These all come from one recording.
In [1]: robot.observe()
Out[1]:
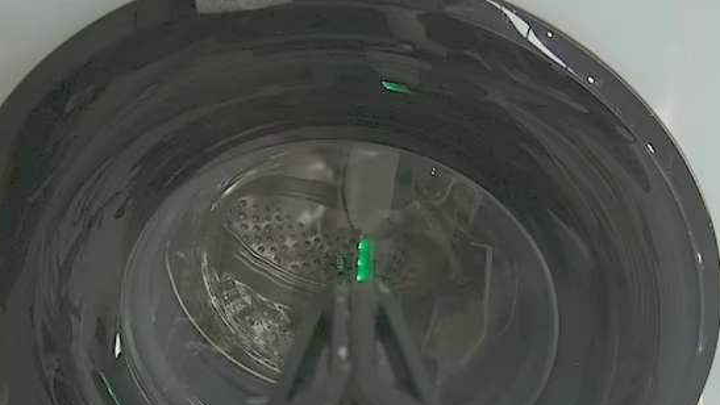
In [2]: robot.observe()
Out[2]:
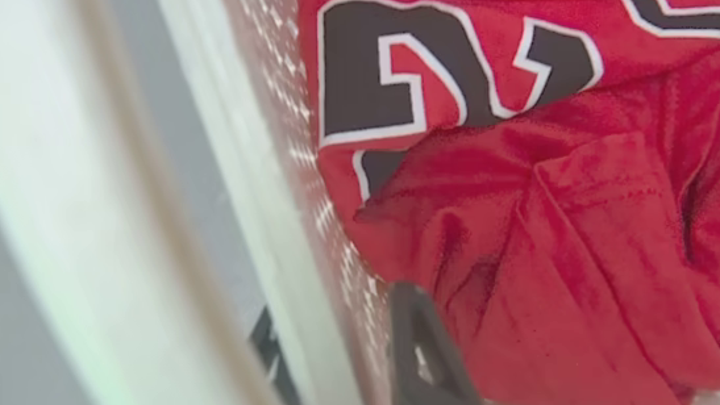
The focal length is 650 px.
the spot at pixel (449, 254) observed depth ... 229 mm
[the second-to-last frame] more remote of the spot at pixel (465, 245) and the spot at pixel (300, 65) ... the spot at pixel (465, 245)
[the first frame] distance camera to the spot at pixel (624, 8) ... 346 mm
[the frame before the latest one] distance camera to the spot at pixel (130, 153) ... 379 mm
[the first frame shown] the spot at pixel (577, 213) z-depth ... 383 mm
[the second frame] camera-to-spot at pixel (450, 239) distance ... 229 mm
